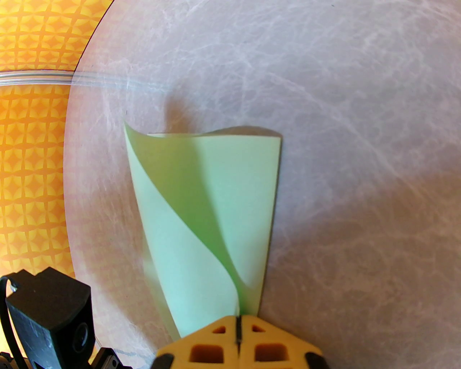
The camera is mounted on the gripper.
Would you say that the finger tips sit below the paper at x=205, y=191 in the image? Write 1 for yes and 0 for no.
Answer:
1
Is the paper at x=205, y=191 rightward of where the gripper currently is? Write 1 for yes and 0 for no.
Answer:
0
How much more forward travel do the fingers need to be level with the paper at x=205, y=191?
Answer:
2.7 cm
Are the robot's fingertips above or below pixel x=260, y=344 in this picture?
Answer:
above
